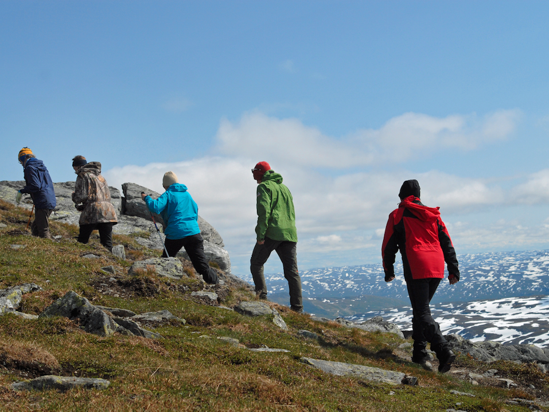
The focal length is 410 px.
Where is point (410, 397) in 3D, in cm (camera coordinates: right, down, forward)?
(219, 308, 660)

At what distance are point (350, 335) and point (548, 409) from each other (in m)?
5.92

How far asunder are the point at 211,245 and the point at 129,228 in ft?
20.1

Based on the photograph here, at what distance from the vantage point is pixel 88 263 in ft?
43.6

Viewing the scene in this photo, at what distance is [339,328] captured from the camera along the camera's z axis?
1342 centimetres

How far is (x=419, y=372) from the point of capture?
8834 millimetres

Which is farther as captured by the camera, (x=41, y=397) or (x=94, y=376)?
(x=94, y=376)

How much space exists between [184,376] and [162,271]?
8.60 meters

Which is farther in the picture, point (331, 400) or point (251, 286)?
point (251, 286)

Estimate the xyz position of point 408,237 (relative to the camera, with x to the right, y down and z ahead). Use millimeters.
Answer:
(3173, 758, 9742)

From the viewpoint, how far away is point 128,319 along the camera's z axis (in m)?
8.03

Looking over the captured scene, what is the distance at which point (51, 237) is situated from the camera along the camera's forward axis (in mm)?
17603

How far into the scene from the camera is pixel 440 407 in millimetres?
6276

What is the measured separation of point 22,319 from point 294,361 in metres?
5.02

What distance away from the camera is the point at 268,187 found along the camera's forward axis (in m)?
13.1

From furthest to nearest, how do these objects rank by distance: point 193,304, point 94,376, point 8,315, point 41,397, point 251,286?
point 251,286
point 193,304
point 8,315
point 94,376
point 41,397

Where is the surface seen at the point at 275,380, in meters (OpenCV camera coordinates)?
(0.02, 2.56, 5.98)

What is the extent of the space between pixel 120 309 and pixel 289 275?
5700mm

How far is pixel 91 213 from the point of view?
15549 mm

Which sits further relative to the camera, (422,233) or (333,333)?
(333,333)

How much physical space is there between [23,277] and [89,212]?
5.06 meters

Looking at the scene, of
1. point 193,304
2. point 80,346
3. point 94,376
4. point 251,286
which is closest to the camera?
point 94,376

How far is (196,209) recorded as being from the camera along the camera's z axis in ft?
46.2
